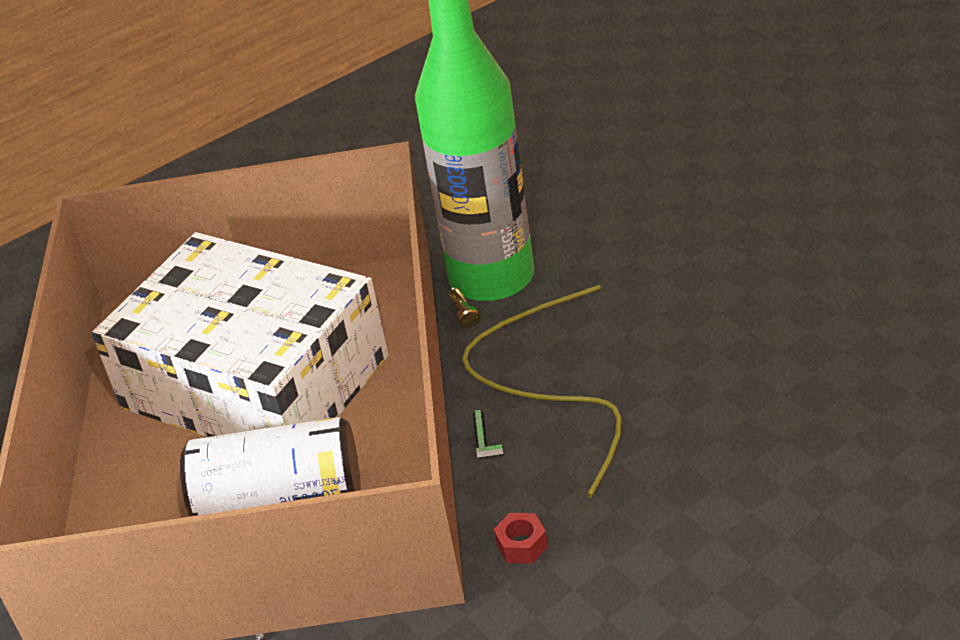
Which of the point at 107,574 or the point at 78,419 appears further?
the point at 78,419

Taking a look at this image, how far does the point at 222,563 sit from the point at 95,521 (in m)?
0.19

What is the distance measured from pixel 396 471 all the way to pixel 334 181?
0.28 m

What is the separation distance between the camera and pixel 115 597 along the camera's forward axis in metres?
1.00

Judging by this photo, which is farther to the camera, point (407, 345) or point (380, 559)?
point (407, 345)

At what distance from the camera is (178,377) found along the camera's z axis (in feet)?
3.79

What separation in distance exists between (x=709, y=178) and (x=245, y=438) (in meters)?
0.52

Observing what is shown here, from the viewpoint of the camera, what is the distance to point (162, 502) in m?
1.14

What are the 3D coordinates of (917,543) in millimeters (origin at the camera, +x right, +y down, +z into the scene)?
(299, 153, 1025)

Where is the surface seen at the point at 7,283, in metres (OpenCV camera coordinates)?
(-0.437, -0.034, 1.387)

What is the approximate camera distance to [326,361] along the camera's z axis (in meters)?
1.15

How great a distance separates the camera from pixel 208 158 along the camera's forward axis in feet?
4.94

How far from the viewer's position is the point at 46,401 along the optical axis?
3.727 feet

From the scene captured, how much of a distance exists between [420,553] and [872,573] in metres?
0.30

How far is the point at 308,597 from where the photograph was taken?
1.02 meters

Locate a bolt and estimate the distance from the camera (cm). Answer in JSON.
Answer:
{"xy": [465, 311], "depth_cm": 124.4}

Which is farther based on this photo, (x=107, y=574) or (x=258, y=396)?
(x=258, y=396)

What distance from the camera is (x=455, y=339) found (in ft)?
4.09

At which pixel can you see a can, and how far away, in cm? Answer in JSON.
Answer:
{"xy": [269, 466], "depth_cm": 107.2}
